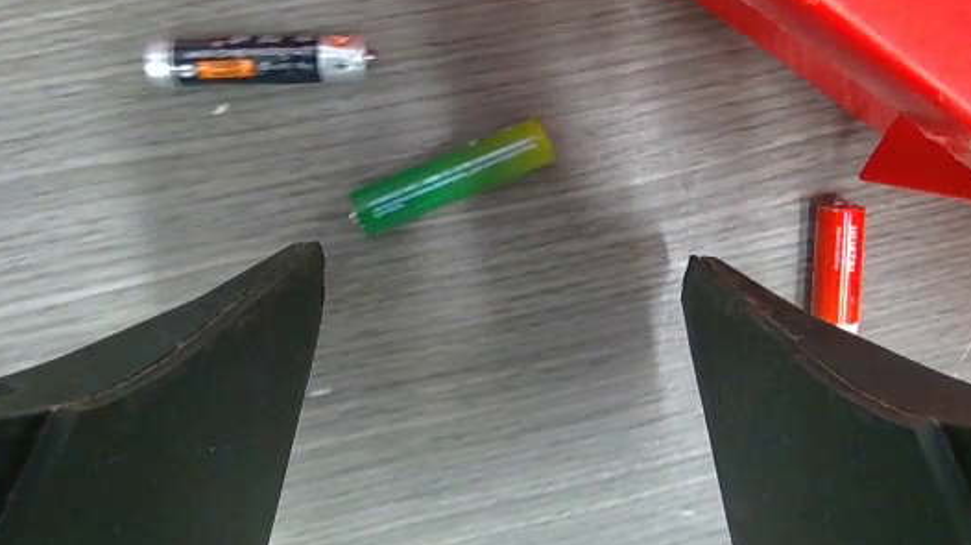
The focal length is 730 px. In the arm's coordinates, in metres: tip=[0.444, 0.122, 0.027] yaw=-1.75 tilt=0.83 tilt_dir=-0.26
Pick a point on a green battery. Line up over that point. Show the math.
Green battery: at (497, 159)
Where the gripper would land: (497, 262)
Error right in the picture ≈ -0.001 m
Error up in the picture ≈ 0.022 m
Picture right, in the arm's axes = (cos(yaw), sin(yaw)) = (cos(-1.75), sin(-1.75)) = (-0.178, -0.984)
Picture up, in the arm's axes = (-sin(yaw), cos(yaw)) = (0.984, -0.178)
Move = error right × picture right + error up × picture up = -0.001 × (-0.178, -0.984) + 0.022 × (0.984, -0.178) = (0.022, -0.003) m
Goal = tip + move = (0.444, 0.122) + (0.022, -0.003) = (0.466, 0.119) m
Length of the move = √(0.022² + (-0.003)²) = 0.022 m
Lined up before the move (within 0.02 m)? 0.022 ≥ 0.02, so no
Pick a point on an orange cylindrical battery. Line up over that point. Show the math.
Orange cylindrical battery: at (837, 270)
Where the gripper would land: (497, 262)
Error right in the picture ≈ 0.075 m
Error up in the picture ≈ -0.002 m
Picture right, in the arm's axes = (cos(yaw), sin(yaw)) = (cos(-1.75), sin(-1.75)) = (-0.178, -0.984)
Picture up, in the arm's axes = (-sin(yaw), cos(yaw)) = (0.984, -0.178)
Move = error right × picture right + error up × picture up = 0.075 × (-0.178, -0.984) + (-0.002) × (0.984, -0.178) = (-0.015, -0.073) m
Goal = tip + move = (0.444, 0.122) + (-0.015, -0.073) = (0.429, 0.049) m
Length of the move = √((-0.015)² + (-0.073)²) = 0.075 m
Lined up before the move (within 0.02 m)? 0.075 ≥ 0.02, so no
